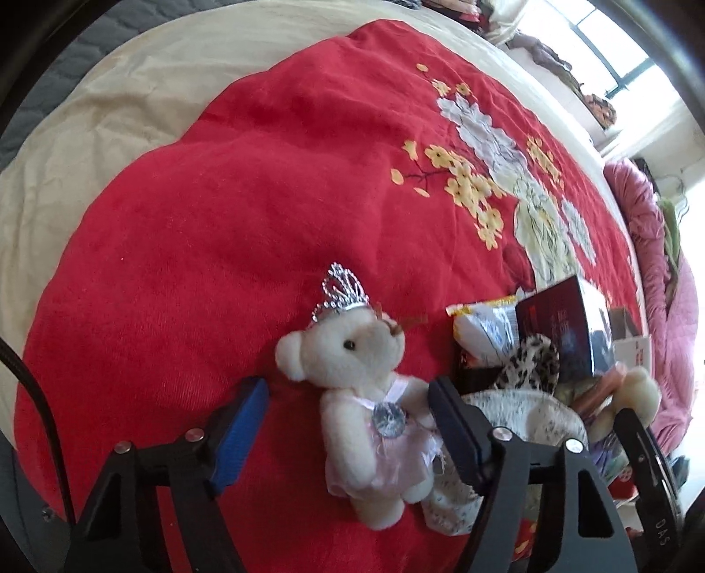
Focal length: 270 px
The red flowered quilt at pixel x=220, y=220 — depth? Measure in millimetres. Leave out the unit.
114
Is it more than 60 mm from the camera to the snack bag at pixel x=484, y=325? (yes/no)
yes
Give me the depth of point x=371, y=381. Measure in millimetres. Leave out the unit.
102
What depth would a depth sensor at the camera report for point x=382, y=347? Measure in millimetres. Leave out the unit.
100
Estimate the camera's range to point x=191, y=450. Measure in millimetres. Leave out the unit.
61
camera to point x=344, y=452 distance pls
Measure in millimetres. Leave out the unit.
86
